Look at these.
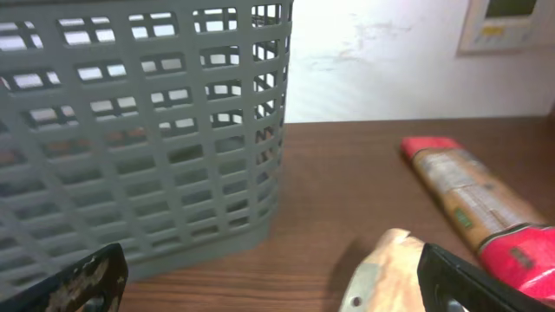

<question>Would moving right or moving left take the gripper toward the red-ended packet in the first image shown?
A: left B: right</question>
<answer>B</answer>
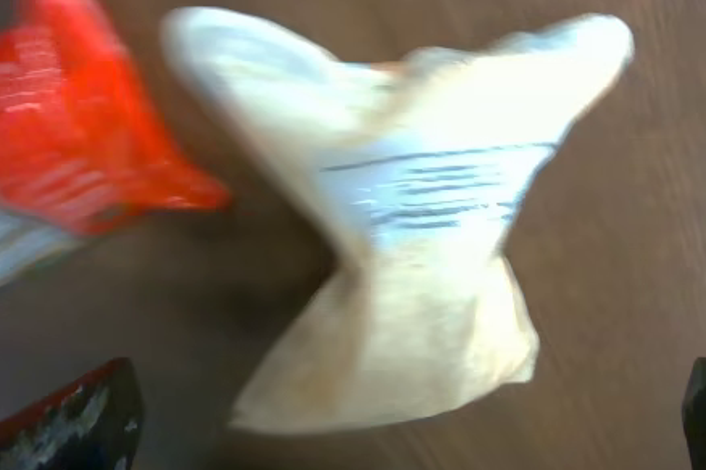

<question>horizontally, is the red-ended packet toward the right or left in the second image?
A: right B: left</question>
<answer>B</answer>
